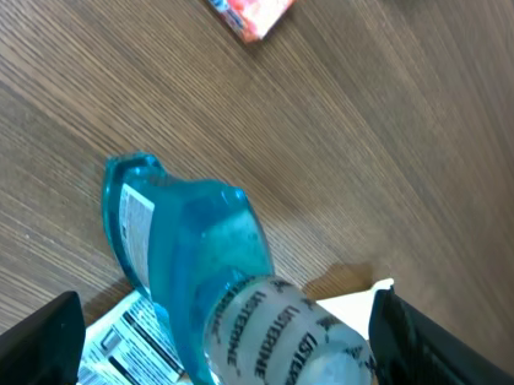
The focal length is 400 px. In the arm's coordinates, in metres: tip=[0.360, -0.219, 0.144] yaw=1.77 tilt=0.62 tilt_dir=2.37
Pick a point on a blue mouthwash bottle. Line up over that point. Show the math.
Blue mouthwash bottle: at (259, 341)
Going straight down, the gripper lands at: (183, 278)
Gap right in the picture ≈ 0.006 m
Gap up in the picture ≈ -0.006 m
Picture right, in the arm's axes = (cos(yaw), sin(yaw)) = (cos(1.77), sin(1.77)) = (-0.198, 0.980)
Picture up, in the arm's axes = (-sin(yaw), cos(yaw)) = (-0.980, -0.198)
Move = gap right × picture right + gap up × picture up = 0.006 × (-0.198, 0.980) + (-0.006) × (-0.980, -0.198) = (0.005, 0.007) m
Goal = tip + move = (0.360, -0.219) + (0.005, 0.007) = (0.365, -0.212) m
Distance to move = √(0.005² + 0.007²) = 0.009 m
Already lined up (within 0.02 m)? 0.009 < 0.02, so yes
